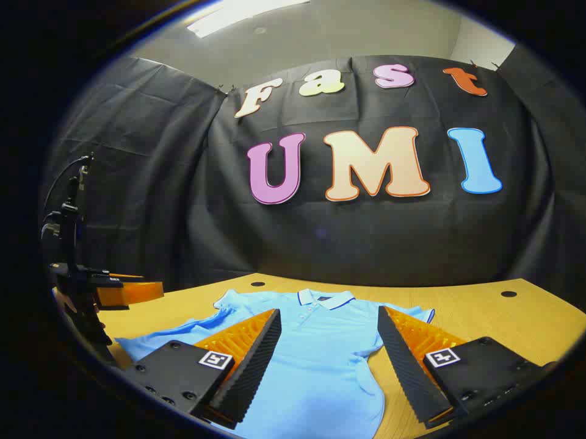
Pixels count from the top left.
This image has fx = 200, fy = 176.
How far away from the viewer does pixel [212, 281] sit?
87.9 centimetres.
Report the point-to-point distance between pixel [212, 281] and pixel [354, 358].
83.7 centimetres.
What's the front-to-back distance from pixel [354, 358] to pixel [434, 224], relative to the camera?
28.9 centimetres.
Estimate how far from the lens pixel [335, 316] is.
38.2 centimetres.
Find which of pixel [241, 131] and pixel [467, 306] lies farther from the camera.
Pixel [241, 131].
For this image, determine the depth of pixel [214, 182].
90.2 centimetres.
